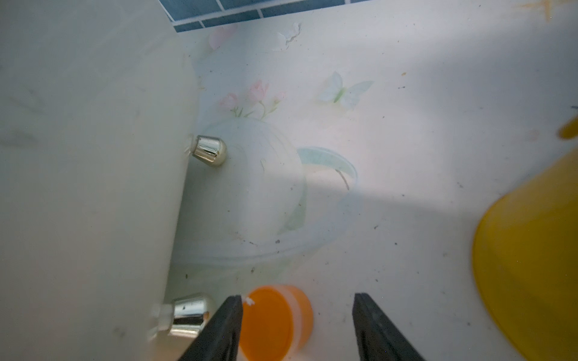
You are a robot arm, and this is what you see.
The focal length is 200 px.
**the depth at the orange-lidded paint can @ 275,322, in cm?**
The depth is 9.6 cm.

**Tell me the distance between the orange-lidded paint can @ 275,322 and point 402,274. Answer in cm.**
They're about 7.6 cm apart.

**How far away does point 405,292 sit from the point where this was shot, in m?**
The camera is 0.114 m from point 405,292.

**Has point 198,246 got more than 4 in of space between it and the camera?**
yes

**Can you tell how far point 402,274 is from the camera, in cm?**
About 11.7 cm from the camera.

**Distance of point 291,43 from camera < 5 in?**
no

